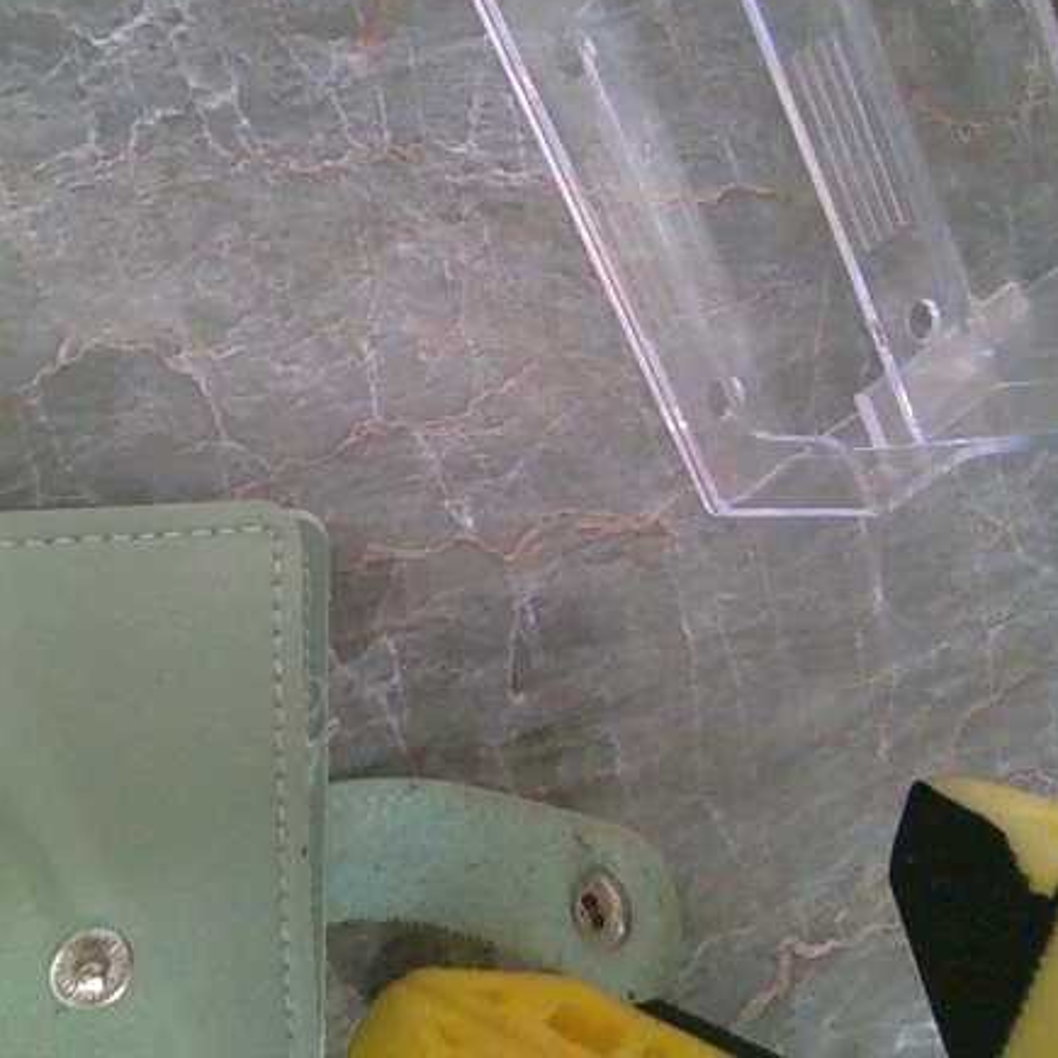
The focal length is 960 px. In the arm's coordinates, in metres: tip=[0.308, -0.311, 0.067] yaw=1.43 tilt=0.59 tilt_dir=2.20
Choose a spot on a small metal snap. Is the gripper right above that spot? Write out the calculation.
Small metal snap: pixel (93, 961)
Spot straight below the gripper: (295, 715)
Offset right in the picture ~ -0.029 m
Offset up in the picture ~ -0.020 m
Picture right, in the arm's axes = (cos(yaw), sin(yaw)) = (cos(1.43), sin(1.43)) = (0.140, 0.990)
Picture up, in the arm's axes = (-sin(yaw), cos(yaw)) = (-0.990, 0.140)
Move = offset right * picture right + offset up * picture up = -0.029 * (0.140, 0.990) + (-0.020) * (-0.990, 0.140) = (0.016, -0.032) m
Goal = tip + move = (0.308, -0.311) + (0.016, -0.032) = (0.324, -0.343) m
Length of the move = sqrt(0.016**2 + (-0.032)**2) = 0.036 m
Lined up (within 0.02 m)? 0.036 >= 0.02, so no
